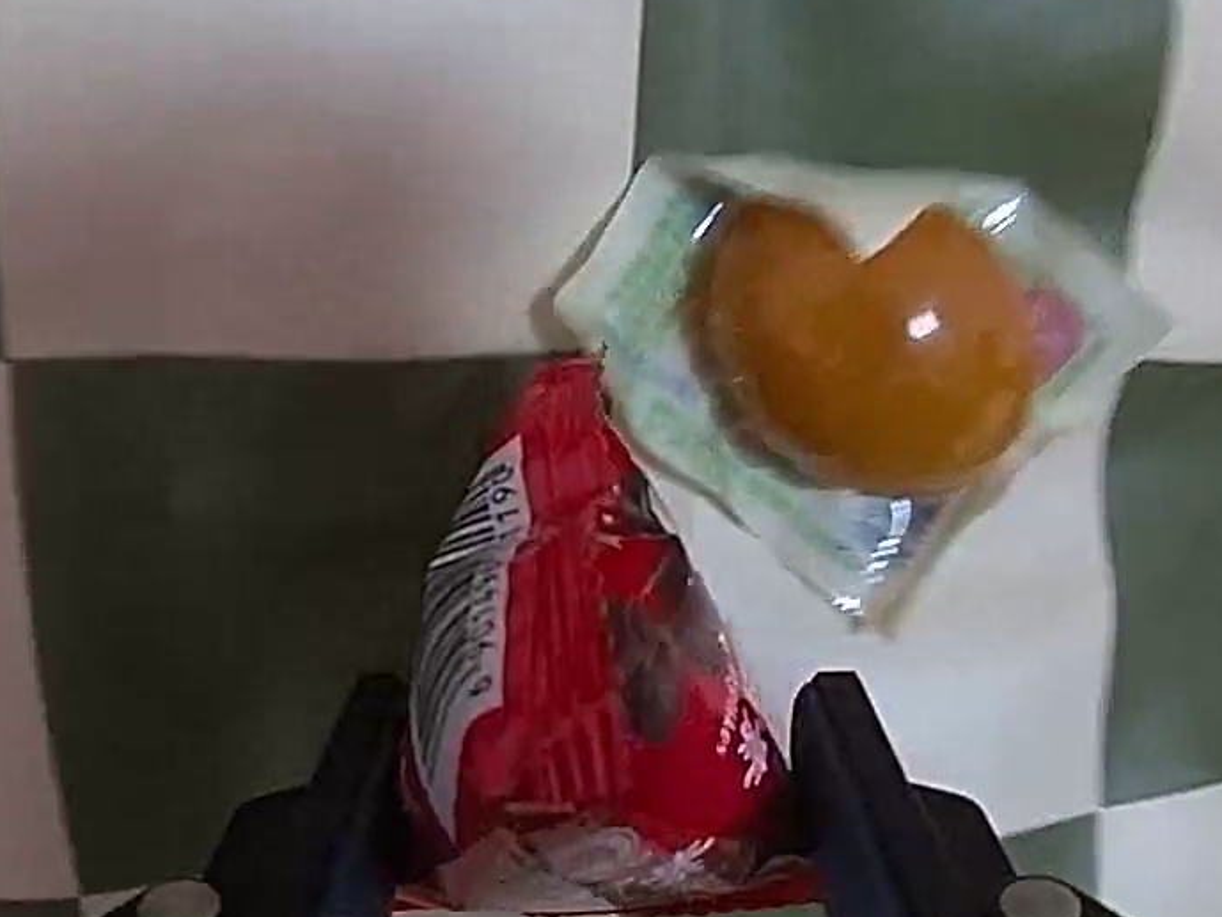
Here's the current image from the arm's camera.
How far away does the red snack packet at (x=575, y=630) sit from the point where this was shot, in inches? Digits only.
3.6
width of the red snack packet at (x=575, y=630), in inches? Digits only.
1.1
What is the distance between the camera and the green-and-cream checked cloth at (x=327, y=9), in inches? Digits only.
4.1
